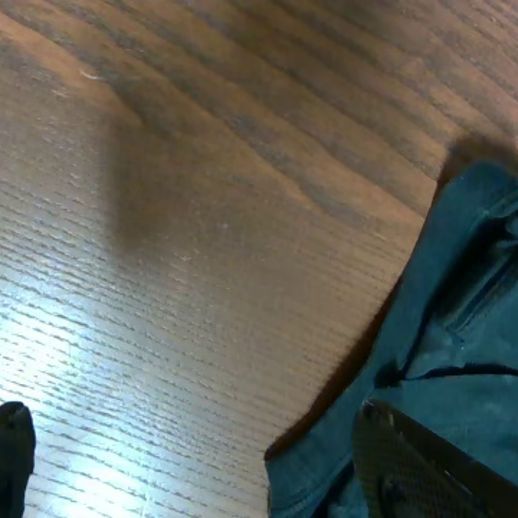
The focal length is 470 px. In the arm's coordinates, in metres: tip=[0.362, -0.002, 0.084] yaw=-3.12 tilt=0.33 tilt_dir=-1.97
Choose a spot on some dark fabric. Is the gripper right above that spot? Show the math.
Dark fabric: pixel (512, 351)
Going straight down, the gripper lands at: (158, 308)
Error right in the picture ~ 0.162 m
Error up in the picture ~ -0.023 m
Picture right, in the arm's axes = (cos(yaw), sin(yaw)) = (cos(-3.12), sin(-3.12)) = (-1.000, -0.022)
Picture up, in the arm's axes = (-sin(yaw), cos(yaw)) = (0.022, -1.000)
Move = error right * picture right + error up * picture up = 0.162 * (-1.000, -0.022) + (-0.023) * (0.022, -1.000) = (-0.163, 0.019) m
New position = tip + move = (0.362, -0.002) + (-0.163, 0.019) = (0.199, 0.017) m
Length of the move = sqrt((-0.163)**2 + 0.019**2) = 0.164 m
Lined up (within 0.02 m)? 0.164 >= 0.02, so no
